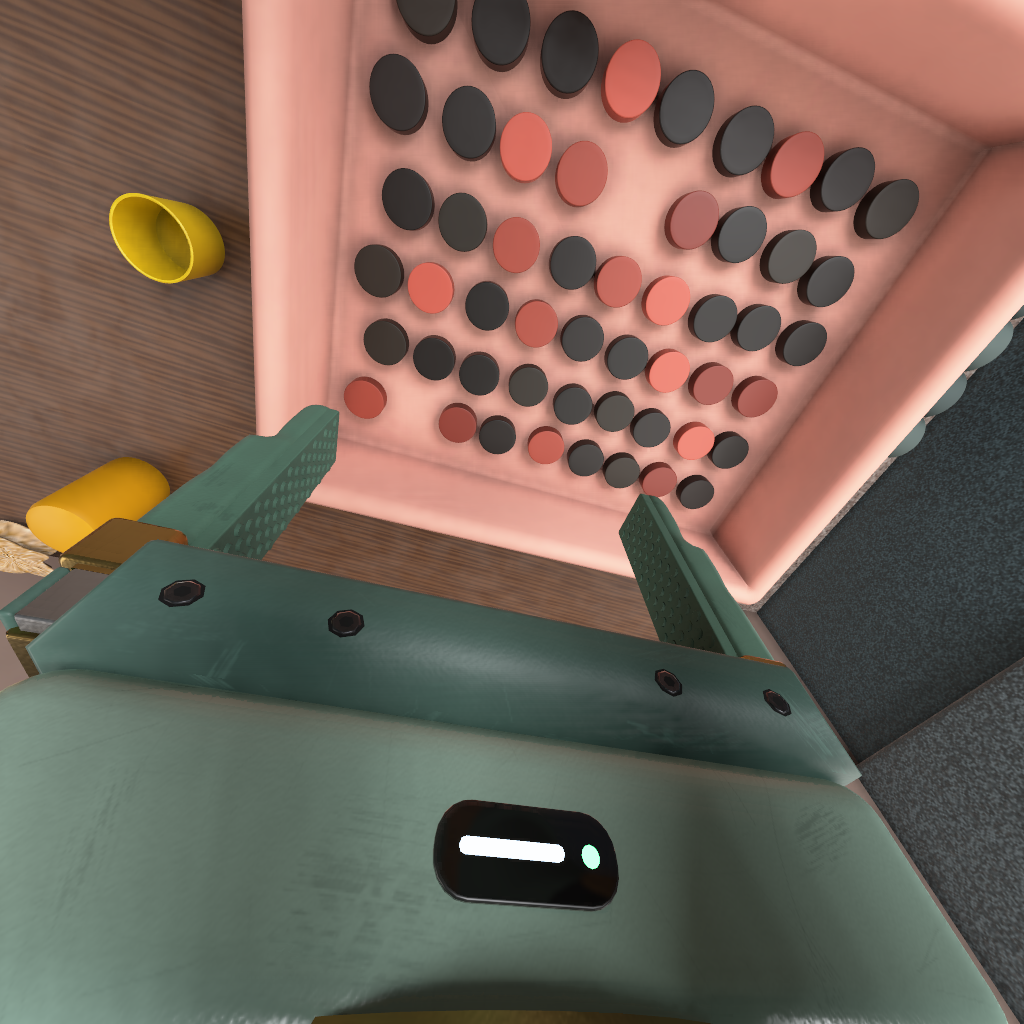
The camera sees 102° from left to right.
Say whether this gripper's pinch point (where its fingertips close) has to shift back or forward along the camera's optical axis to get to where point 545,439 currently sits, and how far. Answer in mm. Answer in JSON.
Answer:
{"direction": "forward", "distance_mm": 358}

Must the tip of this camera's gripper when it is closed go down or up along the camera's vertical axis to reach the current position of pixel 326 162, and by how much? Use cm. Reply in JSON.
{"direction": "up", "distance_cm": 27.8}

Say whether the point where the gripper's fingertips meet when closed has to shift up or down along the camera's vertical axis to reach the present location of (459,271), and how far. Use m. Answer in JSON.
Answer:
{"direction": "up", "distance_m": 0.236}

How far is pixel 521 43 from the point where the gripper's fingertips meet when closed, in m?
0.398

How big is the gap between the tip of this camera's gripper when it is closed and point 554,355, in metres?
0.365

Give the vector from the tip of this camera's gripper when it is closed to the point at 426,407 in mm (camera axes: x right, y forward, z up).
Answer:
(-98, 351, 115)

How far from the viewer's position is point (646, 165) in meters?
0.380

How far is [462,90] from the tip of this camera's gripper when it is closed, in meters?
0.385

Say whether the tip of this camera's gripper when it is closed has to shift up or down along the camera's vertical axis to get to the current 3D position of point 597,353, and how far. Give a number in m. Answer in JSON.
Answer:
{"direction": "up", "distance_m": 0.163}

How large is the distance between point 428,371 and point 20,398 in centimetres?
53.2

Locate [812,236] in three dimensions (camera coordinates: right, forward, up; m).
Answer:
(0.292, 0.398, 0.268)

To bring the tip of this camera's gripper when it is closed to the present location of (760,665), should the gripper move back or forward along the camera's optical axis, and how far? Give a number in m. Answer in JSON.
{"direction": "back", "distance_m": 0.076}

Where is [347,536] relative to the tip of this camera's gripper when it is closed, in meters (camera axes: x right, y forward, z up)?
(-0.253, 0.494, -0.052)

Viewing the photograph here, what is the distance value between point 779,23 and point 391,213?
1.127ft

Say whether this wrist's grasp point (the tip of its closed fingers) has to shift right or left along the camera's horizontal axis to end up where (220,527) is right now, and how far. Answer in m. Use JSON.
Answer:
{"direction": "left", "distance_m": 0.051}

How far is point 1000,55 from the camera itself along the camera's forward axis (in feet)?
0.908

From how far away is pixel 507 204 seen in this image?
1.292 ft

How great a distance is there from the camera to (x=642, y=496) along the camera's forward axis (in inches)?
6.07

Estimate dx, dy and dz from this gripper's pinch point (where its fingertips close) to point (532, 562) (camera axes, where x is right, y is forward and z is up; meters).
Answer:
(0.041, 0.530, -0.097)

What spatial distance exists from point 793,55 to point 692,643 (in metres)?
0.512
